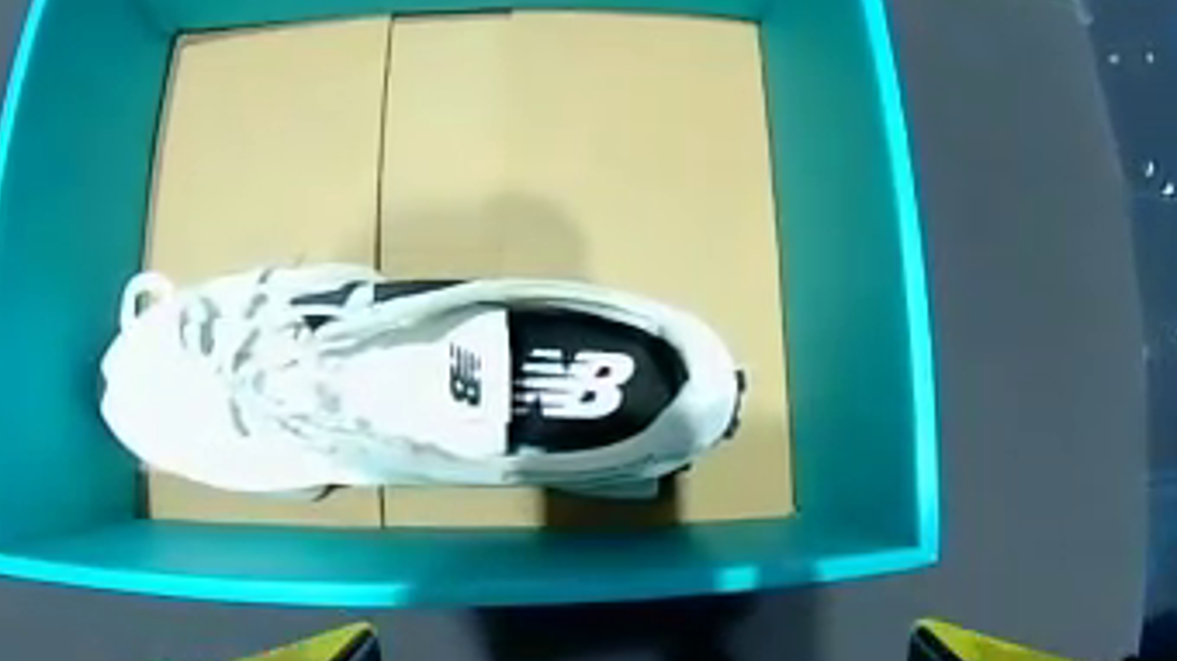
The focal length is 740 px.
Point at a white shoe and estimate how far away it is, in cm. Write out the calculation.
Pixel: (420, 382)
Edges: (424, 282), (424, 486)
Size in pixels = 486 − 282 = 204 px
True size ≈ 7.6 cm
Depth = focal length × true size ÷ size in pixels = 740 × 7.6 ÷ 204 = 27.6 cm
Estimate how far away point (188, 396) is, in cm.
26.7
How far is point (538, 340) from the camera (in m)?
0.316
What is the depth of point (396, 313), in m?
0.263
